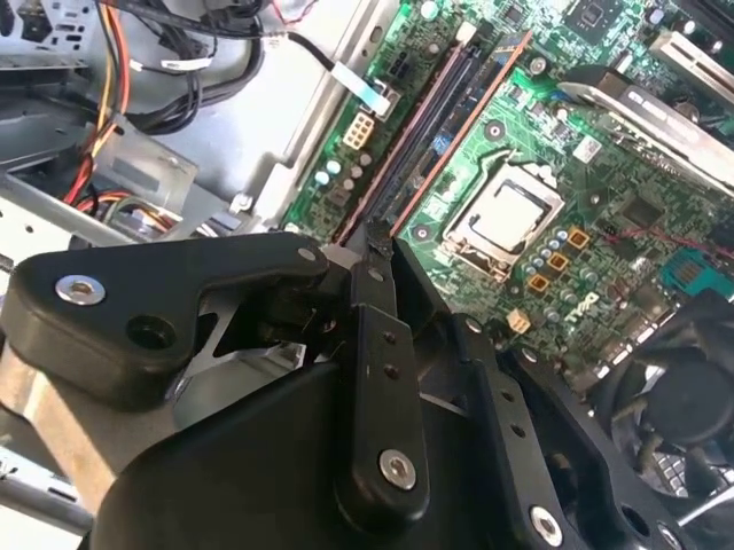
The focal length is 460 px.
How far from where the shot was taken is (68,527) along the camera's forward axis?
203 mm

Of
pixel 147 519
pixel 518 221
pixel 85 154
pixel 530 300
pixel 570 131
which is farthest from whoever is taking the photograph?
pixel 530 300

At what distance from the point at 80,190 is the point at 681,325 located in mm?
320

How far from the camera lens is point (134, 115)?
0.265 meters

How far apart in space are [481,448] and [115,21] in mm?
260

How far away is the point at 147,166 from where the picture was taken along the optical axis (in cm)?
24.4

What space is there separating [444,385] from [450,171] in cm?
19.3

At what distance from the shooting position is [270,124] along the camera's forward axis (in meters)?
0.287

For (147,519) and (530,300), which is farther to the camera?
(530,300)

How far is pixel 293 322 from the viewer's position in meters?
0.108

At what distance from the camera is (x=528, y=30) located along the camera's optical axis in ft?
0.777

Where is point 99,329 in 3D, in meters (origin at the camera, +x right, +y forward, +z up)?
(-0.038, 0.064, -0.008)

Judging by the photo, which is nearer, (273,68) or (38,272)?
(38,272)

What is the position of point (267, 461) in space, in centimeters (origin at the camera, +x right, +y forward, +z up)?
(-1.4, 6.3, -2.6)

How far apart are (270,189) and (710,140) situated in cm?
23.3

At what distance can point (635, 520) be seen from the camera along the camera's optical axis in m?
0.081

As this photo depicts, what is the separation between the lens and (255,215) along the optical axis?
29.5 cm

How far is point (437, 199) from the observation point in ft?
0.929

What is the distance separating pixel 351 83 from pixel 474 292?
0.513ft

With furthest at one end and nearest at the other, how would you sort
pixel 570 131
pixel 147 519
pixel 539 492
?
1. pixel 570 131
2. pixel 539 492
3. pixel 147 519

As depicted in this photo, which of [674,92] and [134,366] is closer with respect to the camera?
[134,366]

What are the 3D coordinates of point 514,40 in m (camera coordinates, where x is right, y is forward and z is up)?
(0.073, 0.222, 0.115)

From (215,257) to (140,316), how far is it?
24 millimetres
